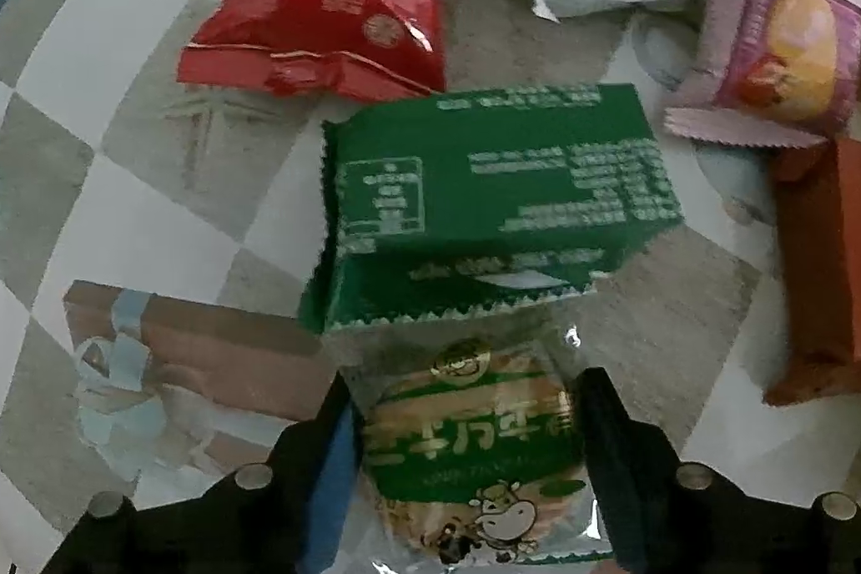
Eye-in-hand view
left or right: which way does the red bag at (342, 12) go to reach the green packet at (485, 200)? Right
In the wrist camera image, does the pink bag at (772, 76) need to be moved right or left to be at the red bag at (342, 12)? Left
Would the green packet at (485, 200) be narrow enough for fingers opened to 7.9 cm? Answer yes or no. Yes
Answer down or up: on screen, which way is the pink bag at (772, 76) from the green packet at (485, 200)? Up
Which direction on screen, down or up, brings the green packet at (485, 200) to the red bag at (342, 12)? Up
